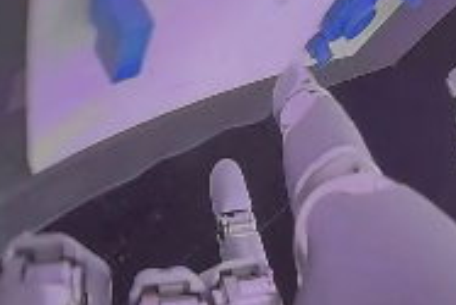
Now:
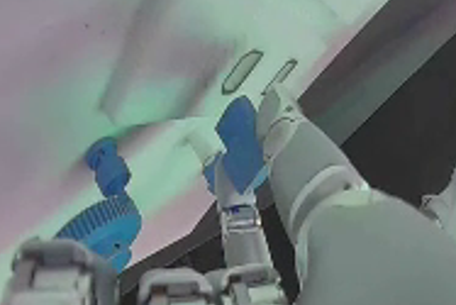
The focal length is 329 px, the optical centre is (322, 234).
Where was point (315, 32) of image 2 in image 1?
out of view
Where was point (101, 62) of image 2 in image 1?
out of view
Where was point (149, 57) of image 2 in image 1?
out of view
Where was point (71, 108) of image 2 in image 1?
out of view
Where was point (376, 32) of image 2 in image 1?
out of view
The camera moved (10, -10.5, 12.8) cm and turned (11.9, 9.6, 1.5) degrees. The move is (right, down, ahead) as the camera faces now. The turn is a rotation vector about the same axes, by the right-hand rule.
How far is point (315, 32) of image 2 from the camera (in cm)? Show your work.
In image 1: out of view, so can't triangulate
Depth by eye ≈ 16.8 cm
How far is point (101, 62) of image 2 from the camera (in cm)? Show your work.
In image 1: out of view, so can't triangulate
Depth by eye ≈ 8.2 cm
